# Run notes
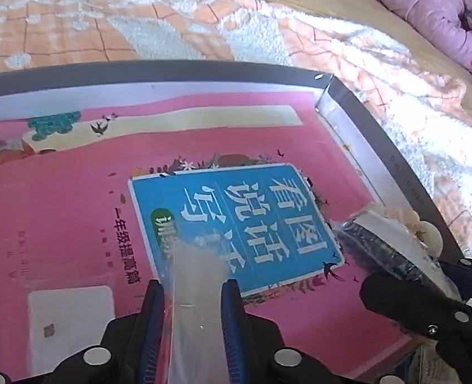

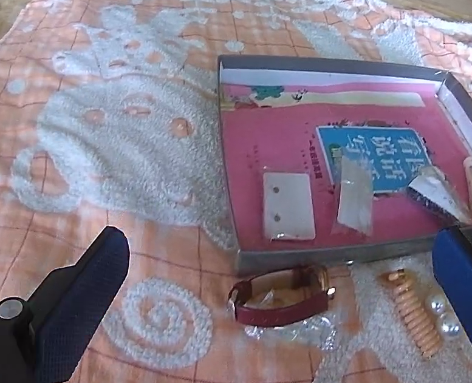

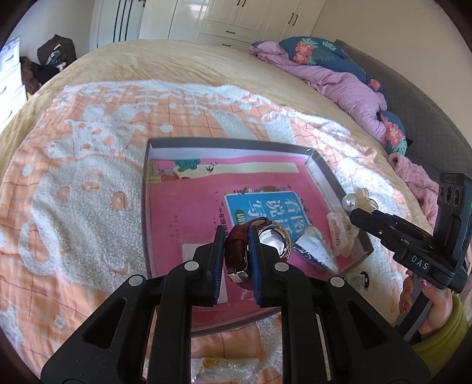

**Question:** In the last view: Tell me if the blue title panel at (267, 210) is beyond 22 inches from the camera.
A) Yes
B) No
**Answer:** B)

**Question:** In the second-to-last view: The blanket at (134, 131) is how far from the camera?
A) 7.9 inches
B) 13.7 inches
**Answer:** B)

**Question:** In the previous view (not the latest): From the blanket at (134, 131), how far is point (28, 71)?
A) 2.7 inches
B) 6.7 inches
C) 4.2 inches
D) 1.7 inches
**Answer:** B)

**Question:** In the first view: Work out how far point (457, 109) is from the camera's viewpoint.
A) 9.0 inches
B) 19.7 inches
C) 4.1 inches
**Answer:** B)

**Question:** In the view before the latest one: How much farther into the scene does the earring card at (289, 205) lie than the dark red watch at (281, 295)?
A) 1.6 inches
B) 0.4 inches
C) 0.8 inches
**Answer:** A)

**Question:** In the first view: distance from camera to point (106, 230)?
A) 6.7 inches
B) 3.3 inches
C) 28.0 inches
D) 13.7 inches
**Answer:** A)

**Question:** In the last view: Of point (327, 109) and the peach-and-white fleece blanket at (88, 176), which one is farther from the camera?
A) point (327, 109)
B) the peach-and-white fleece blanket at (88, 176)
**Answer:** A)

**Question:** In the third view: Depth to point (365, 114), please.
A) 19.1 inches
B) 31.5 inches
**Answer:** B)

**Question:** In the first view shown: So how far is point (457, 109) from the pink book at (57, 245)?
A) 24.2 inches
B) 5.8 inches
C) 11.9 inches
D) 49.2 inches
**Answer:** A)

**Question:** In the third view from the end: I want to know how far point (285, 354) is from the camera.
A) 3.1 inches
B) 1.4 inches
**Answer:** A)

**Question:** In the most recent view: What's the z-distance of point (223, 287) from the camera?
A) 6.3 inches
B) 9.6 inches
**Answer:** A)

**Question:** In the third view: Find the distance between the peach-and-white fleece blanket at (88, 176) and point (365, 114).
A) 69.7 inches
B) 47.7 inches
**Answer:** B)

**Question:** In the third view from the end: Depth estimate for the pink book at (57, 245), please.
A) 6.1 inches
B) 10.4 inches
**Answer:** A)

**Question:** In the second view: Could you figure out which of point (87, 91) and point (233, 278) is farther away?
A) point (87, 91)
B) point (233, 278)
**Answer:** A)

